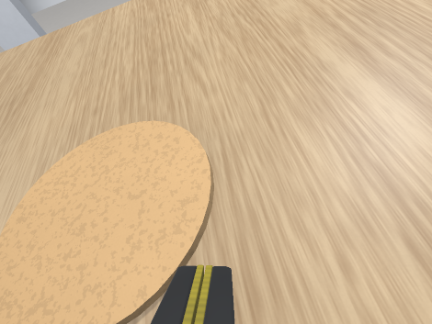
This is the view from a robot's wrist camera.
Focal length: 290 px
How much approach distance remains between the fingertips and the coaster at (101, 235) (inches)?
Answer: 0.8 inches
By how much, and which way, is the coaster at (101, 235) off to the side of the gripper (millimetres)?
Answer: 44 millimetres left
